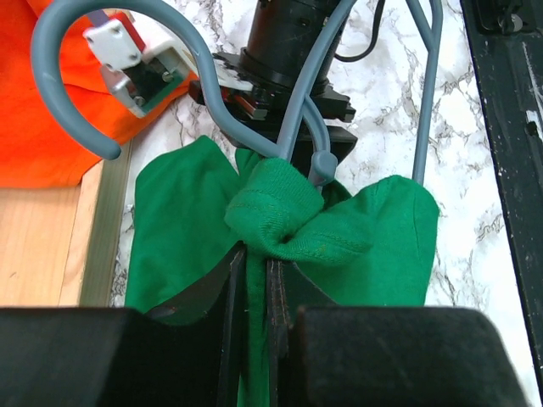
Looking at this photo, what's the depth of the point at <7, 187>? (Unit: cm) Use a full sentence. In camera coordinates, the point at <7, 187> has a depth of 33.8 cm.
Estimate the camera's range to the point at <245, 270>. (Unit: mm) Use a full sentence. Seen from the camera, the point at <245, 270> lies at a depth of 126 mm.
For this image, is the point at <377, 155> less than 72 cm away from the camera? yes
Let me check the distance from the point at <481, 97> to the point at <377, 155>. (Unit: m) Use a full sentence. In the real scene, the point at <481, 97> and the point at <377, 155> are separated by 0.155 m, point to point.
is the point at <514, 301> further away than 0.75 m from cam no
